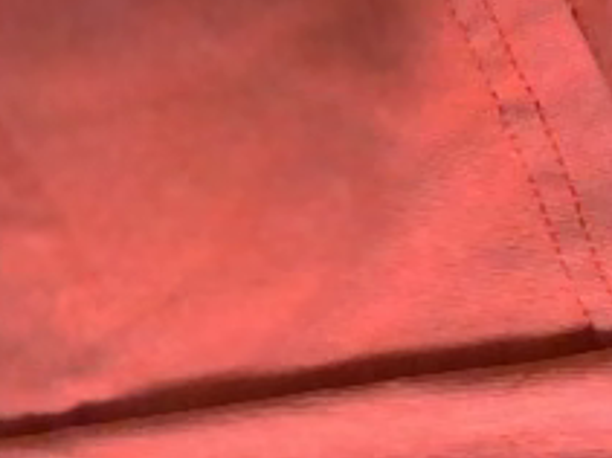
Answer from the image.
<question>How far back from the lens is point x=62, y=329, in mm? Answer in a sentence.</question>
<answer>Seen from the camera, point x=62, y=329 lies at a depth of 230 millimeters.</answer>
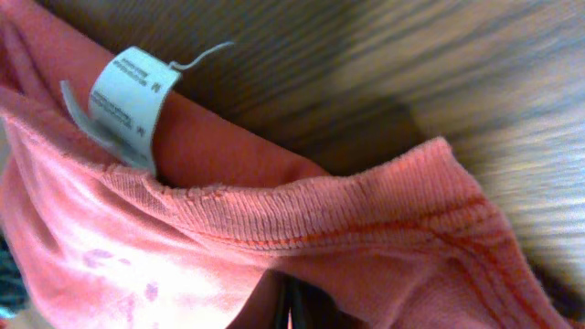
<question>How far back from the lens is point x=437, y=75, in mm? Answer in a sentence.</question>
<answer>Seen from the camera, point x=437, y=75 lies at a depth of 64 millimeters.</answer>
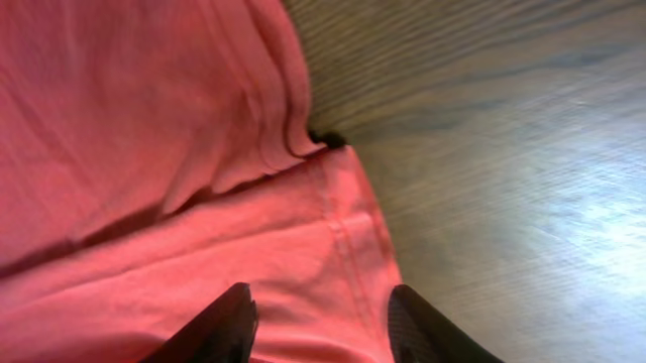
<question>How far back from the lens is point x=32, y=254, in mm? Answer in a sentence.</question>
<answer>Seen from the camera, point x=32, y=254 lies at a depth of 203 millimeters.</answer>
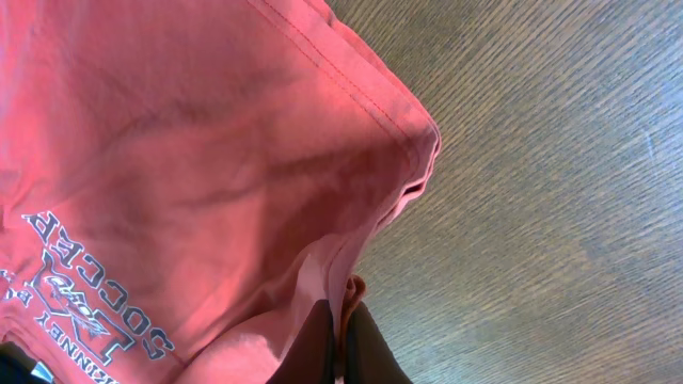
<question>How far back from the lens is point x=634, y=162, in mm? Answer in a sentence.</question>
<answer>Seen from the camera, point x=634, y=162 lies at a depth of 141 millimeters.</answer>
